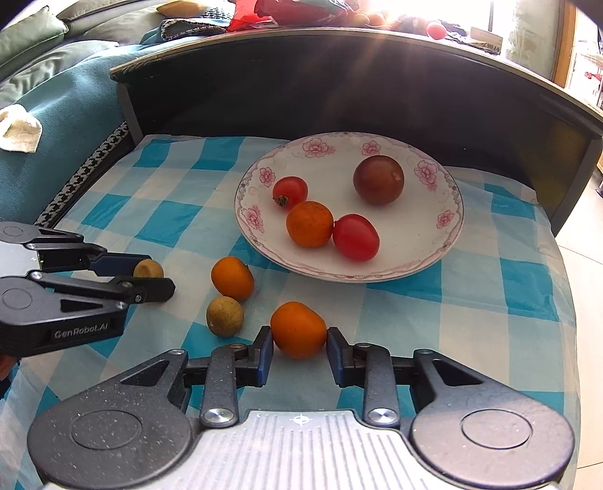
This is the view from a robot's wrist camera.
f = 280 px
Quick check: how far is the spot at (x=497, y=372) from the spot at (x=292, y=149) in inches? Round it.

10 inches

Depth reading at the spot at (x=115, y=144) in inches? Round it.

14 inches

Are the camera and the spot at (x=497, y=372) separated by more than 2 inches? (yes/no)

yes

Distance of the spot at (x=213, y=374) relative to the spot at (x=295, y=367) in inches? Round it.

4 inches

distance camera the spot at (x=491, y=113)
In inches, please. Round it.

8 inches

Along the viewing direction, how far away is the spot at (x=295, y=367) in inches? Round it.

6 inches

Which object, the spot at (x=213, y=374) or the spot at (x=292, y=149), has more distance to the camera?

the spot at (x=292, y=149)

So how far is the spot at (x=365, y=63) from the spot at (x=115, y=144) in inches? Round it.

15 inches

